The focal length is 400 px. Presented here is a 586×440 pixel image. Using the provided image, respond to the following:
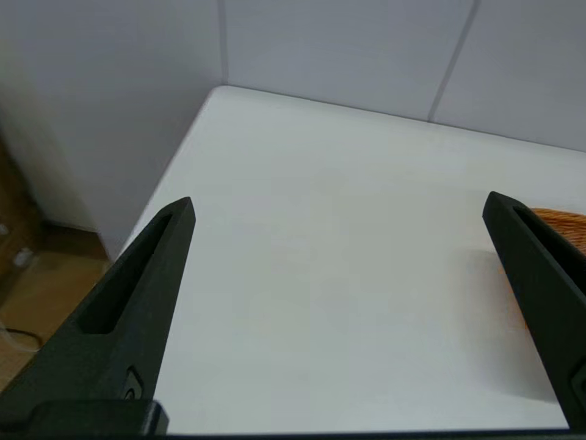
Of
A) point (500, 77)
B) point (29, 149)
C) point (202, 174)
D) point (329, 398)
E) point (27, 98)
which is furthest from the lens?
point (29, 149)

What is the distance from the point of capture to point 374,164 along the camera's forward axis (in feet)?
2.116

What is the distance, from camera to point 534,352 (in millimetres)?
454

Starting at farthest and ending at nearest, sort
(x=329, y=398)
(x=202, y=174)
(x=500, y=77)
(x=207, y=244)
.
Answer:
1. (x=500, y=77)
2. (x=202, y=174)
3. (x=207, y=244)
4. (x=329, y=398)

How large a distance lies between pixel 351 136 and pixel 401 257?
0.258 meters

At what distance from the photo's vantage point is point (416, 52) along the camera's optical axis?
64.1 cm

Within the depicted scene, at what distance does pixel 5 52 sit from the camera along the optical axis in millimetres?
845

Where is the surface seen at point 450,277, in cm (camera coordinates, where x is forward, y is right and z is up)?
(51.4, 21.2, -7.8)

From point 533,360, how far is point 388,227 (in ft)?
0.799

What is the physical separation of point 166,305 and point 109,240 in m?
1.248

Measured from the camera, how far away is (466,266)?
52.9cm

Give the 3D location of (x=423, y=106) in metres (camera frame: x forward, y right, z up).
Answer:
(0.714, 0.241, 0.209)

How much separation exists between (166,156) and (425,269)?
0.644m

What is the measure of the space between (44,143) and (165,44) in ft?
1.776

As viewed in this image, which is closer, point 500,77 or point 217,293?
point 217,293

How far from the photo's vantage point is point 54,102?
852 millimetres

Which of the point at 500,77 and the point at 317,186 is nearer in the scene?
the point at 317,186

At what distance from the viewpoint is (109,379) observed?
0.224ft

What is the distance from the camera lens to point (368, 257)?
1.711ft

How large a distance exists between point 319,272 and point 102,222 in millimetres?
886

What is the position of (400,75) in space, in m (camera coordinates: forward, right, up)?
(0.676, 0.188, 0.251)

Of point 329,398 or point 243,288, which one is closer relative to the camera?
point 329,398

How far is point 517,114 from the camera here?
699 millimetres
